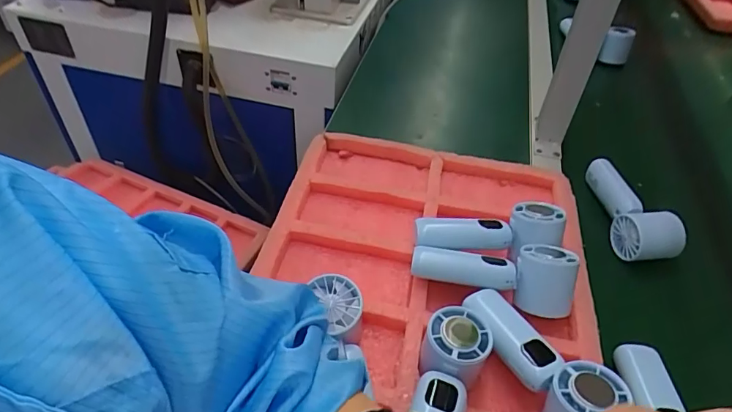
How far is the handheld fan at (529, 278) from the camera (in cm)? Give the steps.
Edge pixels: (412, 254), (575, 287)
Actual span ≈ 15.8 cm
Span in the image = √((575 − 412)² + (287 − 254)²) = 166 px
Focal length ≈ 480 px
Depth = focal length × actual span / span in the image = 480 × 15.8 / 166 = 45.7 cm
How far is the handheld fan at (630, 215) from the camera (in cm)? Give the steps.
Edge pixels: (585, 173), (682, 251)
Actual span ≈ 14.7 cm
Span in the image = √((682 − 585)² + (251 − 173)²) = 124 px
Depth = focal length × actual span / span in the image = 480 × 14.7 / 124 = 56.9 cm
